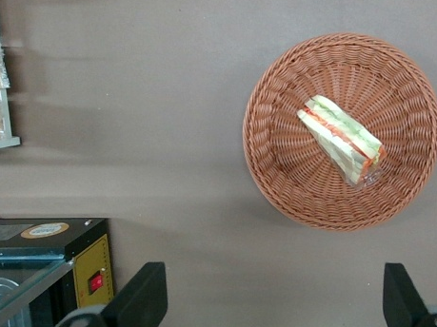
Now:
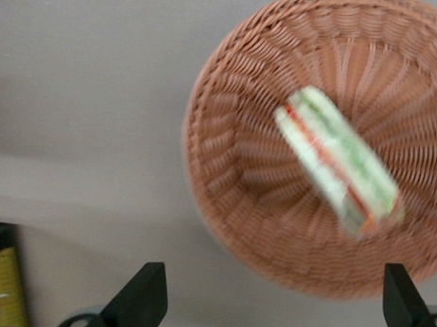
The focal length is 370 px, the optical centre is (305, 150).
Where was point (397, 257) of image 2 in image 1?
[384, 201]
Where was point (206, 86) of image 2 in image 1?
[257, 98]
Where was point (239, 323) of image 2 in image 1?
[278, 273]
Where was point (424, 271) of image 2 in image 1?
[402, 202]
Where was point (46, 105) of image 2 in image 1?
[134, 126]
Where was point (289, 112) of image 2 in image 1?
[308, 111]
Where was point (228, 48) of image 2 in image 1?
[269, 74]
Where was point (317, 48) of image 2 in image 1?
[319, 72]
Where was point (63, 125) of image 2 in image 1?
[146, 139]
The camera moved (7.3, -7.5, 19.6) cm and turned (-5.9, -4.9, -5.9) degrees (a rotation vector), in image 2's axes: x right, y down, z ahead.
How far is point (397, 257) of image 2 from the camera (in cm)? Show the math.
Match in image 1: (384, 201)
Lens distortion: small
Corrected for the turn = (384, 201) rotated by (5.9, 4.9, 5.9) degrees = (413, 173)
Parallax in y = 173 - 257 = -84 px
Pixels from centre = 173 - 150 = 23 px
Depth = (focal length × move down - pixels from centre × move ahead) / parallax = (370 × (-7.5) - 23 × 19.6) / (-84) = (-2775 - 450.8) / (-84) = -3225.8 / (-84) = 38.4 cm
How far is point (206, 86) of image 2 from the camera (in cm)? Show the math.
Match in image 1: (257, 98)
Lens distortion: small
Corrected for the turn = (257, 98) rotated by (5.9, 4.9, 5.9) degrees = (296, 56)
Parallax in x = 296 - 206 = 90 px
Pixels from centre = 296 - 305 = -9 px
Depth = (focal length × move right - pixels from centre × move ahead) / parallax = (370 × 7.3 - (-9) × 19.6) / 90 = (2701 - (-176.4)) / 90 = 2877.4 / 90 = 32.0 cm
